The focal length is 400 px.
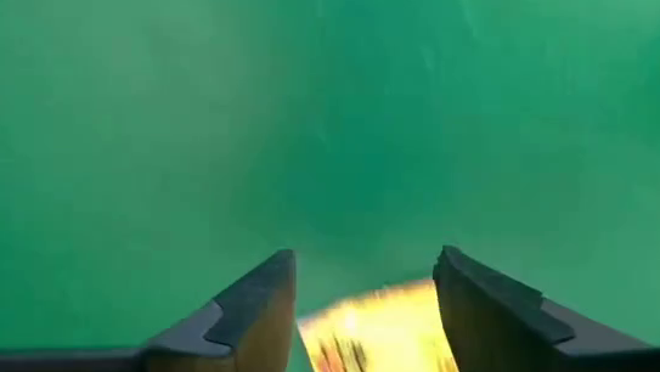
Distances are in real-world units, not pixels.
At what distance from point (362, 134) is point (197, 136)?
66mm

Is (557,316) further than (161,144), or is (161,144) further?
(161,144)

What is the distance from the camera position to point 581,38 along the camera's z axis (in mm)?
156

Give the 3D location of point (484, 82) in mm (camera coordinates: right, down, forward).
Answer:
(61, -41, 158)

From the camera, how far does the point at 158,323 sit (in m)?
0.17

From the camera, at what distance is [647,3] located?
6.08 inches

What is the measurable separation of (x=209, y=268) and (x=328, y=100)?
0.09 m

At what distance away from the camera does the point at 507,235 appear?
165 mm

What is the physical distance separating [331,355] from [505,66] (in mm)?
139

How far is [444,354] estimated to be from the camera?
16.7cm

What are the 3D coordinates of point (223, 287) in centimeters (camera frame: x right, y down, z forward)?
(-4.5, 4.3, 16.6)

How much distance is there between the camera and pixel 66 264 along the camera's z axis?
0.537 ft

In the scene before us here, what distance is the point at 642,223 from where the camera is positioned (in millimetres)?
165

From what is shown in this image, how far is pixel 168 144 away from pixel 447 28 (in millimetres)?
119

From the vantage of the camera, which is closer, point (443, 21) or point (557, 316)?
point (557, 316)

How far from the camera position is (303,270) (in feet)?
0.54

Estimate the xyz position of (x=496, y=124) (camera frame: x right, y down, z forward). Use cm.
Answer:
(6.7, -2.5, 16.0)

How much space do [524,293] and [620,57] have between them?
0.13 m

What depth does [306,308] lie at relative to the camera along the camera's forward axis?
0.548 ft

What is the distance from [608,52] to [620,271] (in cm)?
9.2

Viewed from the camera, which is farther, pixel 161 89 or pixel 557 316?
pixel 161 89
